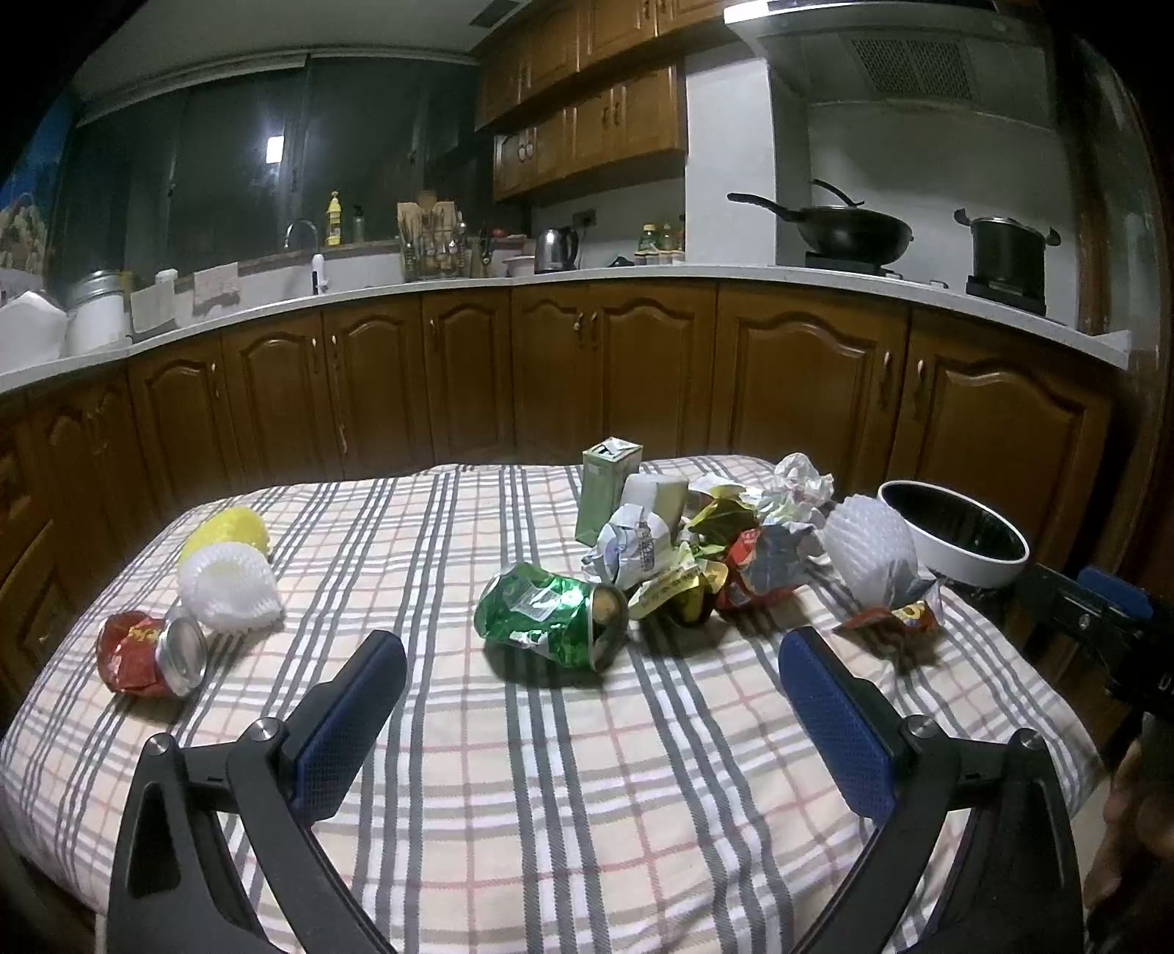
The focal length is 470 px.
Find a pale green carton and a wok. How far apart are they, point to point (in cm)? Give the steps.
Pale green carton: at (609, 461), depth: about 35.6 cm
Wok: at (853, 233), depth: about 81.8 cm
Offset in the image plane: about 84.0 cm
Depth offset = 81.8 - 35.6 = 46.2 cm
Straight-line distance = sqrt(offset in the image plane^2 + depth offset^2) = sqrt(84.0^2 + 46.2^2) = 95.9 cm
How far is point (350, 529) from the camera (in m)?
0.401
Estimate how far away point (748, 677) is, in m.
0.242
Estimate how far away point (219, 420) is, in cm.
96.7
